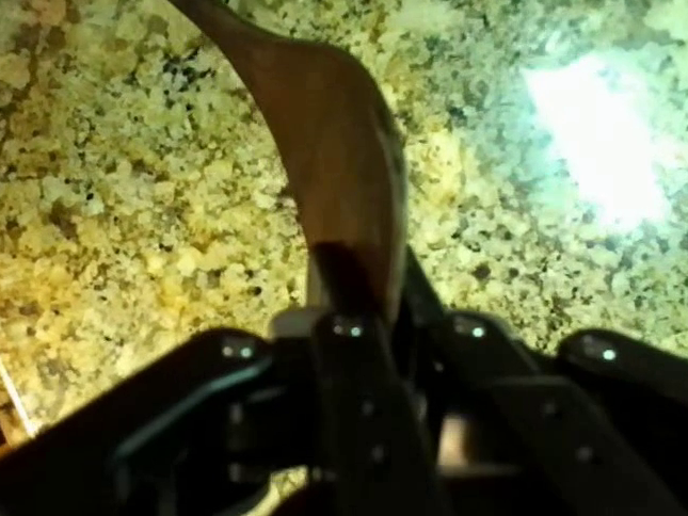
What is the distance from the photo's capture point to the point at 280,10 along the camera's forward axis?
1.284 ft

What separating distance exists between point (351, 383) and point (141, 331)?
0.291 metres

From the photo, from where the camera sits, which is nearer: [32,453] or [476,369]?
[32,453]

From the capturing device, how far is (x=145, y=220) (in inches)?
14.99

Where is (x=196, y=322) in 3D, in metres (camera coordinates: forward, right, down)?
(0.383, -0.073, 0.032)

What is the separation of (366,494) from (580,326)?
0.343m

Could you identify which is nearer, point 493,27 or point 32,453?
point 32,453

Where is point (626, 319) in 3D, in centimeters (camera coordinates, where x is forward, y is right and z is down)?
(41.1, 13.7, 3.0)

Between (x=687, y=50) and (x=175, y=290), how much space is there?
281 millimetres

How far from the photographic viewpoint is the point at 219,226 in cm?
38.6

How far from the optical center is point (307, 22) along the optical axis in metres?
0.393

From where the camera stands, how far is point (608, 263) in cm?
41.0

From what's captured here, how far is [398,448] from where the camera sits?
9.4cm

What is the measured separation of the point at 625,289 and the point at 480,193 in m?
0.085

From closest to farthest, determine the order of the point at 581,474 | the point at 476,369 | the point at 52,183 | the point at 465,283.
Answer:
1. the point at 581,474
2. the point at 476,369
3. the point at 52,183
4. the point at 465,283

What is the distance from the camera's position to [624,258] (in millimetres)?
411

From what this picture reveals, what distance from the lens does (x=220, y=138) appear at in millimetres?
386
